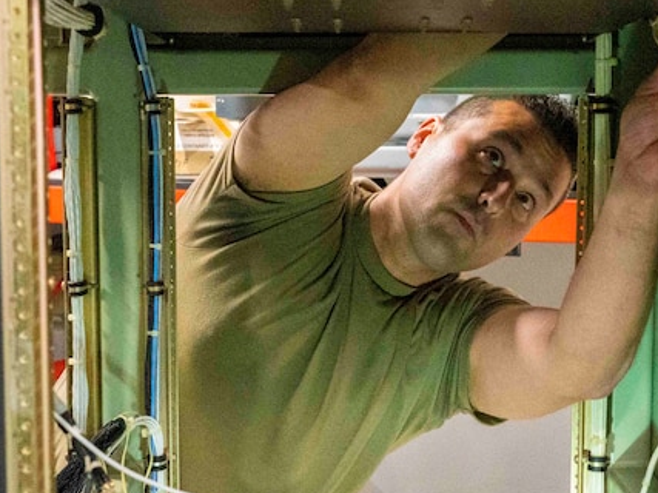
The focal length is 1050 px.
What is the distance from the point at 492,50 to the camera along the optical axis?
50.0 inches

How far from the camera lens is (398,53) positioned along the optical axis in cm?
115

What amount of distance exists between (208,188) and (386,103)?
1.28 feet

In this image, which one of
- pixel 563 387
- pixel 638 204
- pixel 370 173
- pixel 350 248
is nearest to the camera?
pixel 638 204

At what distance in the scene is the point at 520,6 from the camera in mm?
953

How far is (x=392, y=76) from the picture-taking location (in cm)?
116

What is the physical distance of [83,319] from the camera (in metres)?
1.13

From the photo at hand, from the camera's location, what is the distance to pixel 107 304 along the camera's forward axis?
1.21 metres

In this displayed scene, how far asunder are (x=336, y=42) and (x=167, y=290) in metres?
0.36

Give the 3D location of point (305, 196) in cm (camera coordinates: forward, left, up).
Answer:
(144, 3, 7)

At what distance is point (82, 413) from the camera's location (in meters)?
1.09

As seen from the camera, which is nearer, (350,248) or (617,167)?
(617,167)

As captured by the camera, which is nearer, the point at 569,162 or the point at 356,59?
the point at 356,59

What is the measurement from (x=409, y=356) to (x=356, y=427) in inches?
5.1

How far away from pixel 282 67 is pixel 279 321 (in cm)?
36

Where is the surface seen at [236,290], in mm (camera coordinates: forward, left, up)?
(1474, 130, -63)

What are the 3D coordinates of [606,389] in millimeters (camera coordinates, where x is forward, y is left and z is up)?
(1244, -329, -170)

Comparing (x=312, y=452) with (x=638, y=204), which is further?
(x=312, y=452)

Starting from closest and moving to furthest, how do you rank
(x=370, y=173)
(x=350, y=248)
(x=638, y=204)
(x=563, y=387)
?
(x=638, y=204) < (x=563, y=387) < (x=350, y=248) < (x=370, y=173)

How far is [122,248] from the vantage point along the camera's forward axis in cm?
122

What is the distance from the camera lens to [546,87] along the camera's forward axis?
129cm

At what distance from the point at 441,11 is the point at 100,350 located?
529mm

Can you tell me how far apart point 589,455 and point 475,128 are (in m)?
0.54
